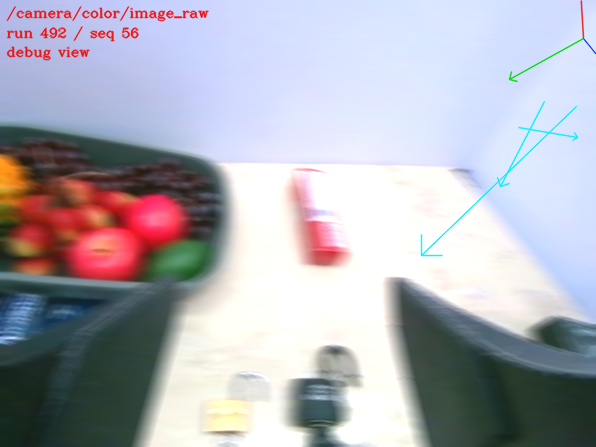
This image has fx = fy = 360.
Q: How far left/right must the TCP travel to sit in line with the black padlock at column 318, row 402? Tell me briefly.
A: Looks like 0.025 m right.
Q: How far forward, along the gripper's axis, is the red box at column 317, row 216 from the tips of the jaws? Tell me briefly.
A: About 0.326 m.
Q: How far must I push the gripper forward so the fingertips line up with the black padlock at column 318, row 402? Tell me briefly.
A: The black padlock at column 318, row 402: 0.044 m.
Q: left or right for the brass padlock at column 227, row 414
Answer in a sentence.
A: Pretty sure it's left.
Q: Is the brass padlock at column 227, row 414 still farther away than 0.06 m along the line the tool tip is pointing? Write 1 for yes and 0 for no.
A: 0
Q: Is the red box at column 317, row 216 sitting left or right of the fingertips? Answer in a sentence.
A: I'd say right.
